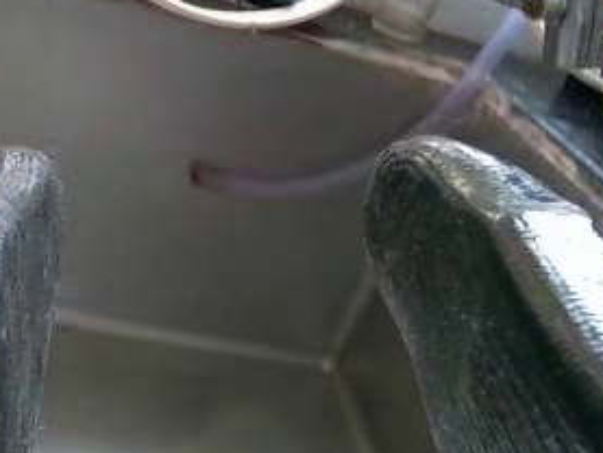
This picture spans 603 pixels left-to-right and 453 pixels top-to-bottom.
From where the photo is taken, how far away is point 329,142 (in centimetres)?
54.1

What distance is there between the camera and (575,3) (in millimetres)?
382

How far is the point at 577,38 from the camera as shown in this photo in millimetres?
389

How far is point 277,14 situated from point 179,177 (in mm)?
118

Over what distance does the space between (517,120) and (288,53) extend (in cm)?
13.2

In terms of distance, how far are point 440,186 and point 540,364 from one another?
24 mm

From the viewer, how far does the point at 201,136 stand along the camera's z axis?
51.5 cm

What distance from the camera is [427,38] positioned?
1.817 feet

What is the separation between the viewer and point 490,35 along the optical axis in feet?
1.82

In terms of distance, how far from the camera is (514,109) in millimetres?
507

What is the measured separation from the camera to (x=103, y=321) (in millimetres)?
564

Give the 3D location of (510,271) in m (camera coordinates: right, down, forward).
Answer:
(0.016, 0.003, 0.074)

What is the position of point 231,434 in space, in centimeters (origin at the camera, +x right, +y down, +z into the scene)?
(-4.5, 12.6, 54.5)

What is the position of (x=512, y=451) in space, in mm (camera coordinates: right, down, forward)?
(16, 17, 74)

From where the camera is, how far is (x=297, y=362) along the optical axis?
0.62 meters

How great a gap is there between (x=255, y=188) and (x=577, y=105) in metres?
0.20

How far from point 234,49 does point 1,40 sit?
133 mm
